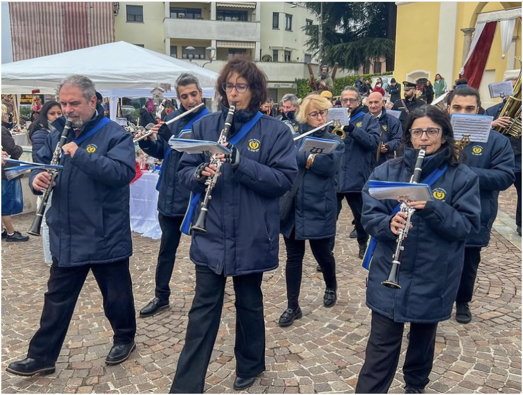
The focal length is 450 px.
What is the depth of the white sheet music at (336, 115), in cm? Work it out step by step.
Edges: (326, 117), (348, 117)
True size ≈ 25.1 cm
Apparent size = 348 − 326 = 22 px
Distance from the camera = focal length × true size ÷ apparent size = 450 × 25.1 ÷ 22 = 513.4 cm
